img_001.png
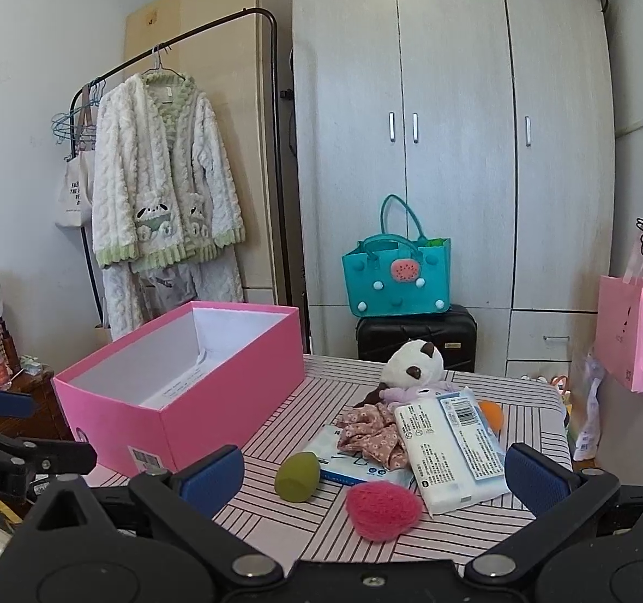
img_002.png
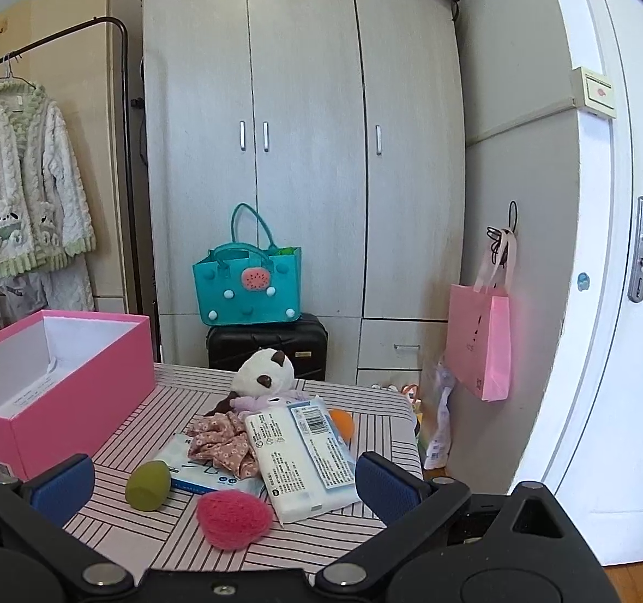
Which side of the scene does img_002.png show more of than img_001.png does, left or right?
right
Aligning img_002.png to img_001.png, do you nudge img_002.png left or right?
right
